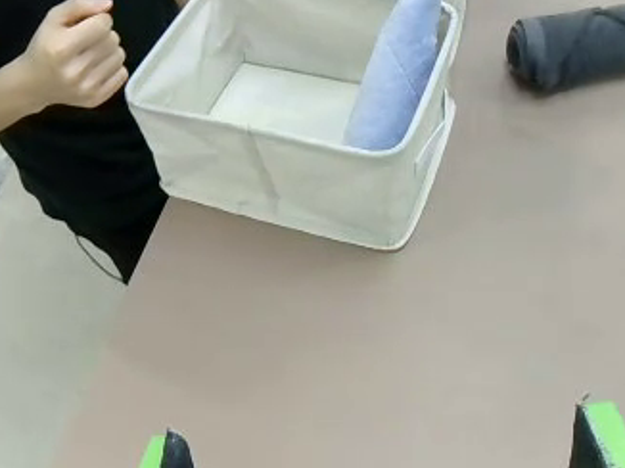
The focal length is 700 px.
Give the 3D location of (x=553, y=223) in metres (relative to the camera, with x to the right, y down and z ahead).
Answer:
(0.243, -0.011, 0.674)

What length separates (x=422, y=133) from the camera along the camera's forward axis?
0.61 m

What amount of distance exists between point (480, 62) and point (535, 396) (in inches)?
16.45

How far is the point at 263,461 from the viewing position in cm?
57.3

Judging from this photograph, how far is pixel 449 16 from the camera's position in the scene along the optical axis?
0.66 meters

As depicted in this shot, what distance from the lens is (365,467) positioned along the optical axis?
56.3 centimetres

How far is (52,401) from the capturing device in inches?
61.23

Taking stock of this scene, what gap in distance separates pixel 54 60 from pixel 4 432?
48.16 inches

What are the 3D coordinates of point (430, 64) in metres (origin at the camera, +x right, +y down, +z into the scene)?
(0.112, -0.160, 0.639)

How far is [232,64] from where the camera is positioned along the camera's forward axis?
32.09 inches

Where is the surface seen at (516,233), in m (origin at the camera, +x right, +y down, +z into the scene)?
(0.203, -0.001, 0.673)

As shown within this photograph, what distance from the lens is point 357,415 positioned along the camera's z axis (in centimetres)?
58.9

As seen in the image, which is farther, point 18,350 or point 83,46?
point 18,350

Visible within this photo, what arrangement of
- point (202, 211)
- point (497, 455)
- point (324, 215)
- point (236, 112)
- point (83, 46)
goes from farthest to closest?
point (236, 112), point (202, 211), point (324, 215), point (83, 46), point (497, 455)

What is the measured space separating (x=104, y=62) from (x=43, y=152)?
0.27 m

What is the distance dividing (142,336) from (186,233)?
0.12 m

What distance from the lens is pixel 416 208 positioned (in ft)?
2.22

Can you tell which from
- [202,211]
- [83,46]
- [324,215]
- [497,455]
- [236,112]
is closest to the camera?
[497,455]

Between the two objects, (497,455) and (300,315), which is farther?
(300,315)

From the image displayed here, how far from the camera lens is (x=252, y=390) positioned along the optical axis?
611 mm

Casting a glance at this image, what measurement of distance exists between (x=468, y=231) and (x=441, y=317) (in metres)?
0.10

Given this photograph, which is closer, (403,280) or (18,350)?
(403,280)

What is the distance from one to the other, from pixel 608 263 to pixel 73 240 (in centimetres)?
151.7
